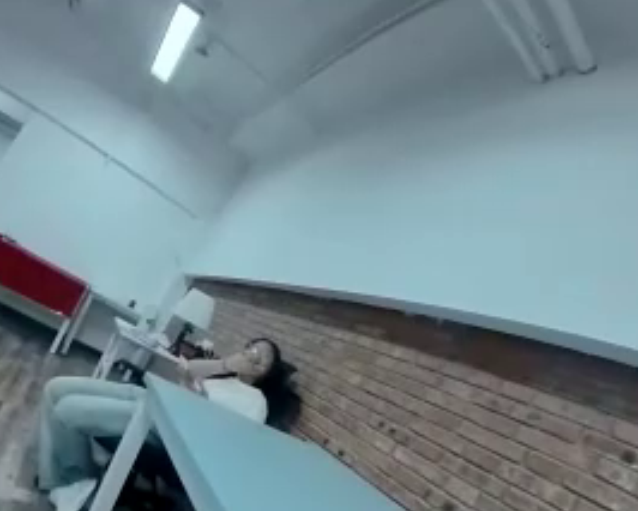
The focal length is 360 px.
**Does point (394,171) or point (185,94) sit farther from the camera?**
Point (185,94)

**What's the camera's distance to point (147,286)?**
3.96 metres

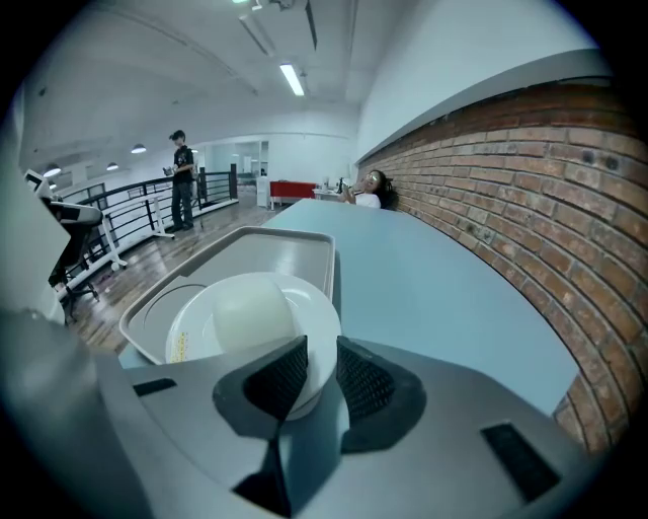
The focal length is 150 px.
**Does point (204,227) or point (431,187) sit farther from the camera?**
Point (204,227)

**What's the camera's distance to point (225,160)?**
3.78 metres

